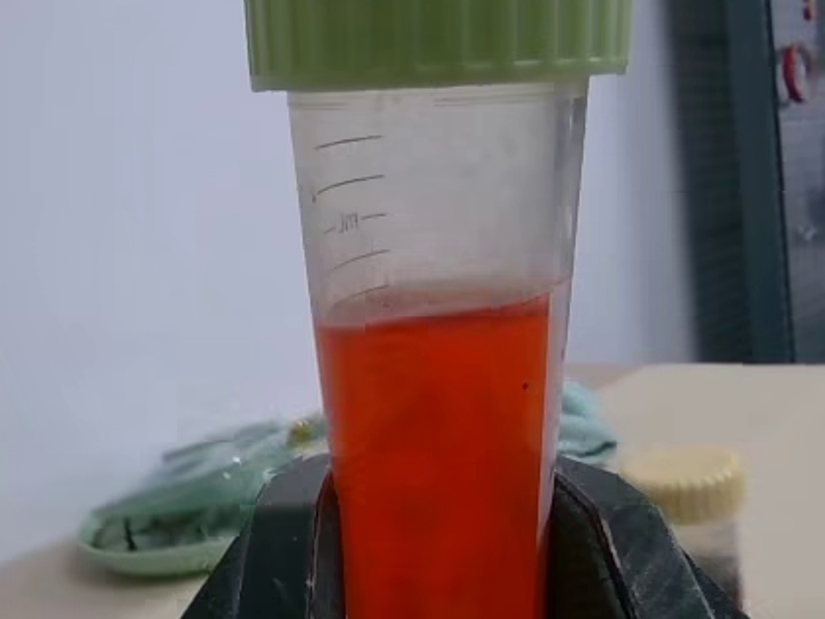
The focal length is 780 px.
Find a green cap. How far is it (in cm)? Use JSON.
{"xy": [346, 12], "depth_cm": 5.9}
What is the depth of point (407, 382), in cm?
7.2
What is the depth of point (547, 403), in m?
0.077
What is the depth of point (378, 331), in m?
0.072
